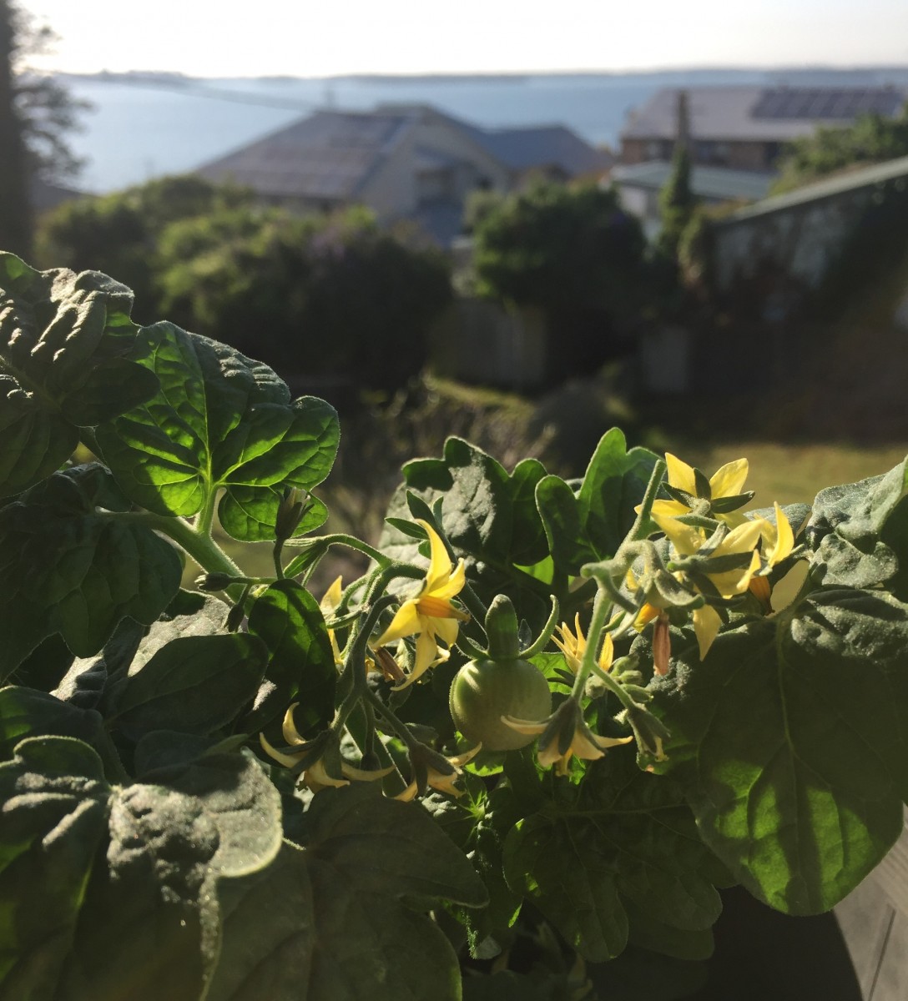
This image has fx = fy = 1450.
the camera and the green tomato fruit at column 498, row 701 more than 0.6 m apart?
no
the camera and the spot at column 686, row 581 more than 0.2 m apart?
yes
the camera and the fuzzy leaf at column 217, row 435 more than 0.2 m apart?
yes
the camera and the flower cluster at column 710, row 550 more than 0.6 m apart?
no
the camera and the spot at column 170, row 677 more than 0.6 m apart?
no
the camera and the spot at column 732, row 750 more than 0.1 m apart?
yes
